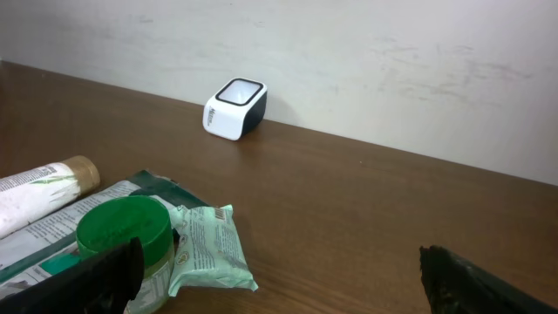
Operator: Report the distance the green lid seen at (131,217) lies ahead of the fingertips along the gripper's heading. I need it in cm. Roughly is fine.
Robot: 11 cm.
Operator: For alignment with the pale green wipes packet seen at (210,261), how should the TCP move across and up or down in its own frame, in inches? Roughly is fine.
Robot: Left: 2 in, down: 5 in.
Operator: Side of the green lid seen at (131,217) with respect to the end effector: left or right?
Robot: Left.
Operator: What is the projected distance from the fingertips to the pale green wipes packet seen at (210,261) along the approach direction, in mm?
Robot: 116 mm.
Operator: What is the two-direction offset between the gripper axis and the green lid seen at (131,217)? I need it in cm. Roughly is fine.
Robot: Left: 12 cm, down: 7 cm.
